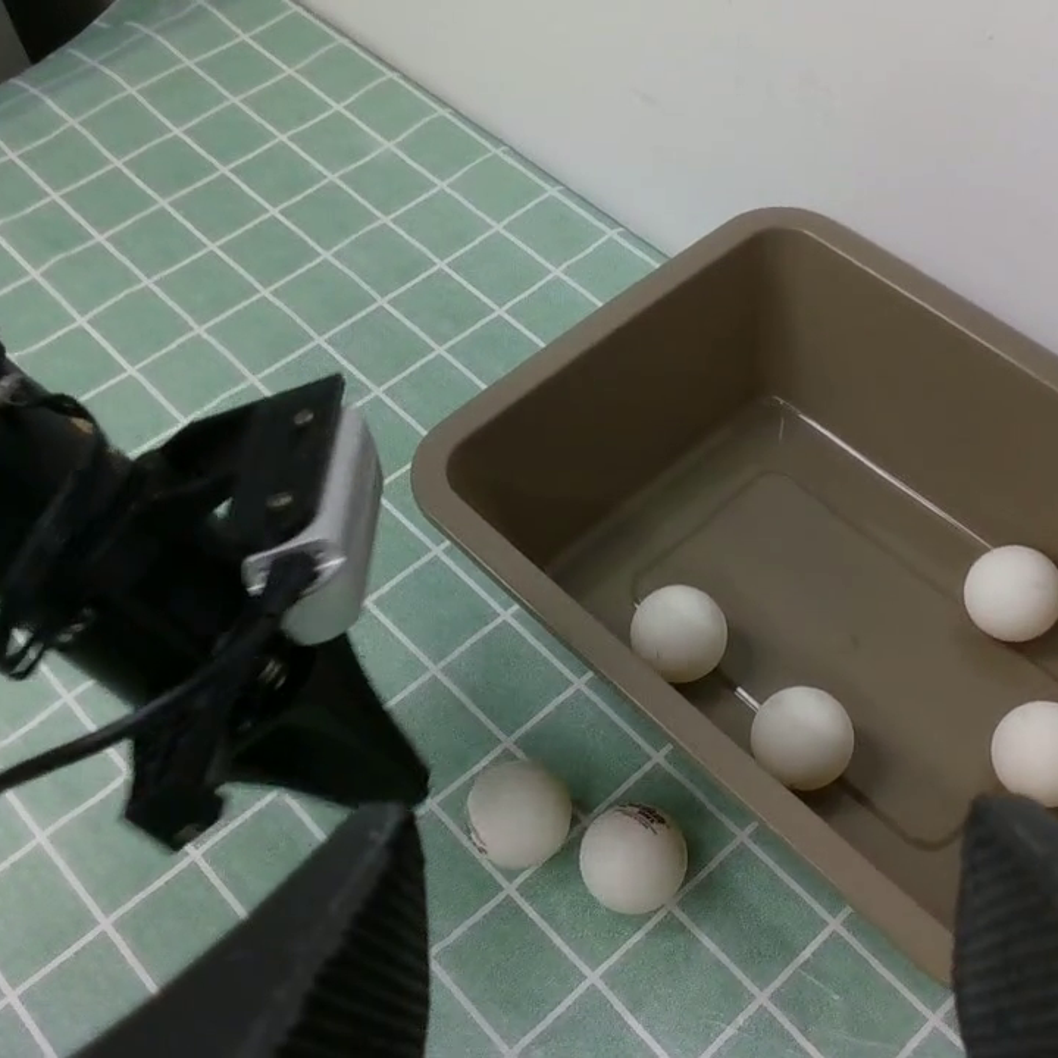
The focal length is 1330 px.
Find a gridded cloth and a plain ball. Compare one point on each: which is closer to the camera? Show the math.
Gridded cloth: at (228, 222), depth ≈ 72.5 cm
Plain ball: at (1011, 585), depth ≈ 54.5 cm
Compare the depths: 54.5 < 72.5
Answer: plain ball
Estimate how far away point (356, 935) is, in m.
0.096
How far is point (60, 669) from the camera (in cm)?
56.4
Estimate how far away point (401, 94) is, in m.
0.788
